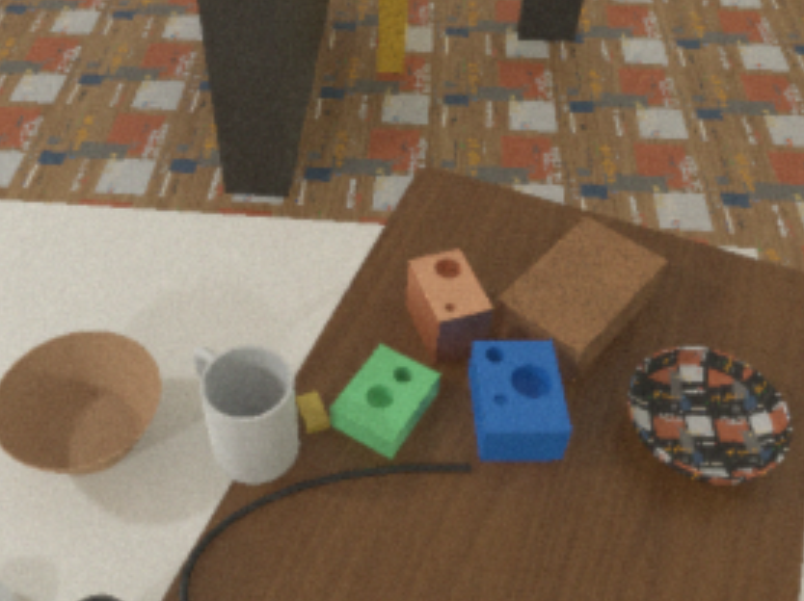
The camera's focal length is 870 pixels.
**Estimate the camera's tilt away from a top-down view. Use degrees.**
41

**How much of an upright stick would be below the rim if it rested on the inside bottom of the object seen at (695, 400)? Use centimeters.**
2.8

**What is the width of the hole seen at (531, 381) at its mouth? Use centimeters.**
3.3

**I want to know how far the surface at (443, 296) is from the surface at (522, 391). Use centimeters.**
10.2

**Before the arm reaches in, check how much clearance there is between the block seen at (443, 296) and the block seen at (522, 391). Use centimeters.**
1.5

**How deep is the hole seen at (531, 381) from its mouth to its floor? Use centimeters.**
1.8

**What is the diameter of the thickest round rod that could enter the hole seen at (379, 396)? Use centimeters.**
2.3

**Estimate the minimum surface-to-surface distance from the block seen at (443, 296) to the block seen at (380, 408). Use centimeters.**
2.3

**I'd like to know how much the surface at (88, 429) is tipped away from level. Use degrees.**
0

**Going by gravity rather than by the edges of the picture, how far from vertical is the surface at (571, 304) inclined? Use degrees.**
90

